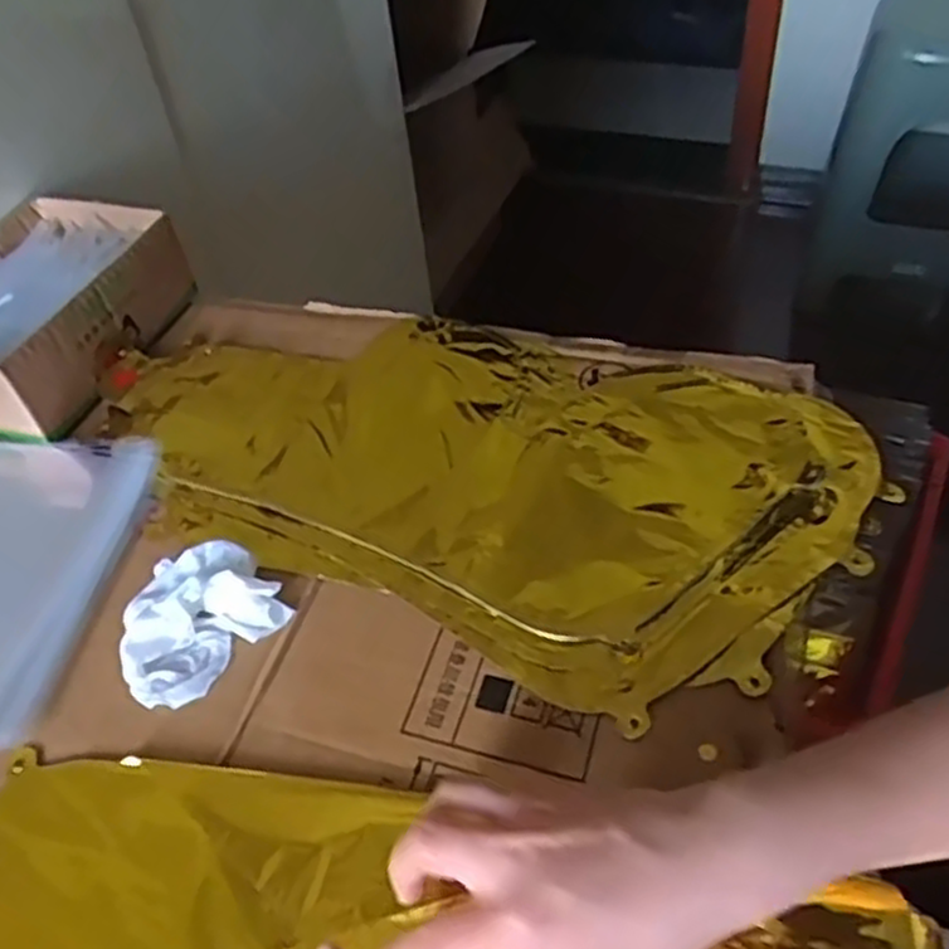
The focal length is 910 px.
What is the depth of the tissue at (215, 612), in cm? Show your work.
Opposite edges: (139, 704), (280, 581)
Actual size ≈ 9.7 cm
Size in pixels = √((280 − 139)² + (704 − 581)²) = 187 px
Depth = focal length × actual size ÷ size in pixels = 910 × 9.7 ÷ 187 = 47.2 cm
